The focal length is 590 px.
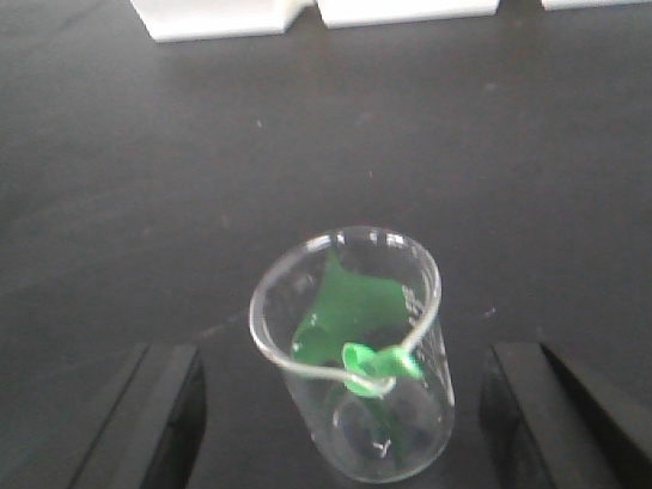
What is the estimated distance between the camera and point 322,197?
286 millimetres

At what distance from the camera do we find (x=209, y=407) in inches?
8.20

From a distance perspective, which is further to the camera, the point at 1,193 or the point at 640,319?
the point at 1,193

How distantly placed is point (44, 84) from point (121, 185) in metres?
0.219

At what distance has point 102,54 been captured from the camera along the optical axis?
0.518 meters

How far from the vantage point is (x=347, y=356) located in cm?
16.0

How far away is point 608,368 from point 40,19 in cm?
67.9

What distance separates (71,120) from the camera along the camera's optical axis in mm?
429

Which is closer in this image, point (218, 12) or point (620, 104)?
point (620, 104)

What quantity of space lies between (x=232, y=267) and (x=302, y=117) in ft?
0.408

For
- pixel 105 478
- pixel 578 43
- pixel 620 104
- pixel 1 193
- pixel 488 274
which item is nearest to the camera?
pixel 105 478

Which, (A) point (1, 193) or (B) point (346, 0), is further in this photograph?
(B) point (346, 0)

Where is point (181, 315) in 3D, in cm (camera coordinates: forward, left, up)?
(24.8, 6.0, -2.9)

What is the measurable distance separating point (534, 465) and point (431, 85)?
0.941 feet

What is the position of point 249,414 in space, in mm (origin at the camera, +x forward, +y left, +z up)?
(202, 26, -57)

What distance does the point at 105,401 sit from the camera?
9.3cm

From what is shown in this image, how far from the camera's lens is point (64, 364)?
0.795 ft

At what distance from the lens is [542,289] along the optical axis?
0.213 m

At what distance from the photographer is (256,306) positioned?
0.160 metres

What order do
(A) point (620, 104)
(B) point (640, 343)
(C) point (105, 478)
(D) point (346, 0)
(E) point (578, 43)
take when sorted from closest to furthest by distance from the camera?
1. (C) point (105, 478)
2. (B) point (640, 343)
3. (A) point (620, 104)
4. (E) point (578, 43)
5. (D) point (346, 0)

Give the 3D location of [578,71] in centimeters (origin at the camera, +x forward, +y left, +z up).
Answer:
(31.4, -13.6, 9.4)

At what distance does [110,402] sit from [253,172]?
0.764ft

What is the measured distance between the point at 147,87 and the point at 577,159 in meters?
0.312
